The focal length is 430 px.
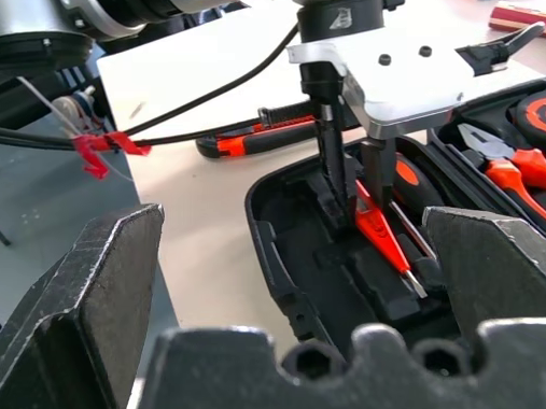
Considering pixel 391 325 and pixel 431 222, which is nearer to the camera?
pixel 431 222

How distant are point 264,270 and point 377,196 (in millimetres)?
82

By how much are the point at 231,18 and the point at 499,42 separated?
16.48 inches

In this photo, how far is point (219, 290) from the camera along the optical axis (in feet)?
0.876

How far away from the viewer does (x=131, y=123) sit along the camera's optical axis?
0.431 meters

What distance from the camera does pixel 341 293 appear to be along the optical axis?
0.250m

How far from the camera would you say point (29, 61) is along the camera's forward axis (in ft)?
0.738

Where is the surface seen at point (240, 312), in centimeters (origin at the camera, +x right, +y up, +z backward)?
(-1.9, -6.4, -25.2)

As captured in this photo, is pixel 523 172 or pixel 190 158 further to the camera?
pixel 190 158

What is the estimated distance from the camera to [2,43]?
0.694 ft

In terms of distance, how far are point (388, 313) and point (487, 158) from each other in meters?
0.133

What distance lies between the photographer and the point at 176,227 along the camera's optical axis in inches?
12.48

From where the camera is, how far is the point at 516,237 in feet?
0.232

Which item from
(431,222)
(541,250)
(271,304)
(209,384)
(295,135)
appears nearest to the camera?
(209,384)

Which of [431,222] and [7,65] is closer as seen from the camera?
[431,222]

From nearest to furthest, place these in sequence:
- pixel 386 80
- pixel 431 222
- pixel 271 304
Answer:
pixel 431 222
pixel 386 80
pixel 271 304

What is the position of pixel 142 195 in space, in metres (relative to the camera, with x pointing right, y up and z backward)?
(-0.109, 0.008, -0.353)

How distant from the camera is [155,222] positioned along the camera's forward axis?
0.319ft

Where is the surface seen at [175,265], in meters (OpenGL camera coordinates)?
(-0.067, -0.042, -0.290)

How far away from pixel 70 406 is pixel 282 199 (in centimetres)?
24.7

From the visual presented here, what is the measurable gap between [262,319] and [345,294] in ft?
0.166

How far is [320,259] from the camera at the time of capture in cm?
26.9

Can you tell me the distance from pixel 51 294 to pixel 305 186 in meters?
0.249
